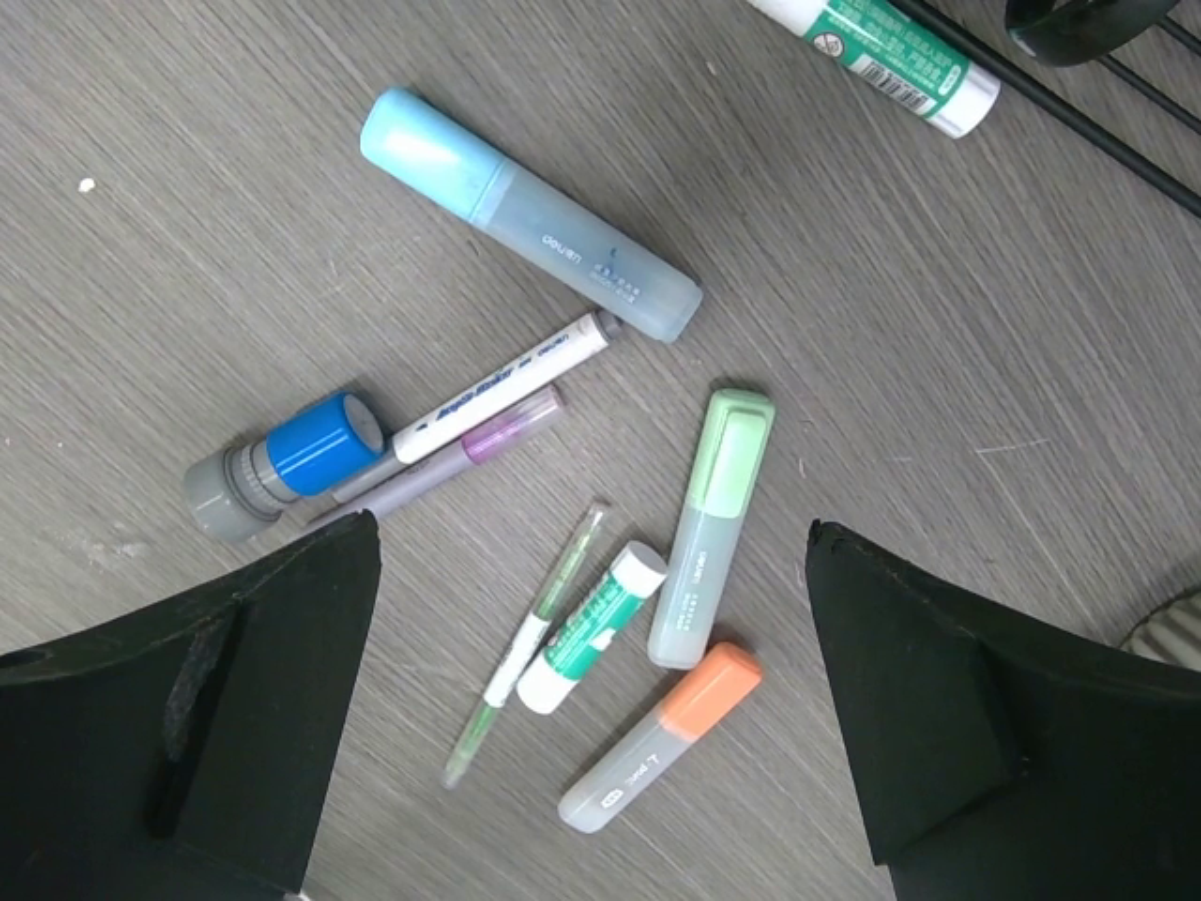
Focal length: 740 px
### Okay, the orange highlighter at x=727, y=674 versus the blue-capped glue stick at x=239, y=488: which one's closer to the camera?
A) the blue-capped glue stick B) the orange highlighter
A

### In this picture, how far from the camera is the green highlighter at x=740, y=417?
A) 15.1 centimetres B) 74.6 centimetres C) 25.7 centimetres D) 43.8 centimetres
C

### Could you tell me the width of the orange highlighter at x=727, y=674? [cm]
2.2 centimetres

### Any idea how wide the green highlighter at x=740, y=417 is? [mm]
22 millimetres

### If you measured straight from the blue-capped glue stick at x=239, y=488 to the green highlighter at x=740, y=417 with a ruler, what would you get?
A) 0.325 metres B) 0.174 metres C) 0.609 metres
B

